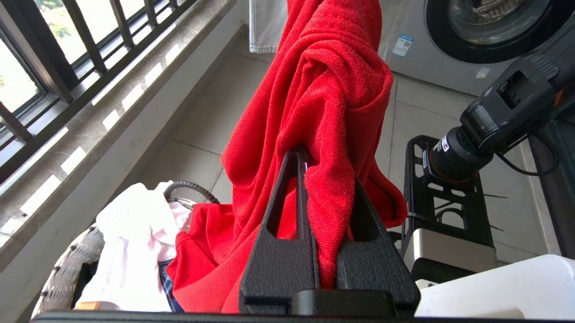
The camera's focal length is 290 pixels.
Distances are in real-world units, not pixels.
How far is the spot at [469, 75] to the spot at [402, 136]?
44.0 cm

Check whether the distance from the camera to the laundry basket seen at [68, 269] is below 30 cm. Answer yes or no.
no

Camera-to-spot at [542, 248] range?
105.8 cm

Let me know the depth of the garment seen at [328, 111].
10.2 cm

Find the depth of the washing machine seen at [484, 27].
121.8 cm

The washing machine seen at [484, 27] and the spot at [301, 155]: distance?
148.0 cm

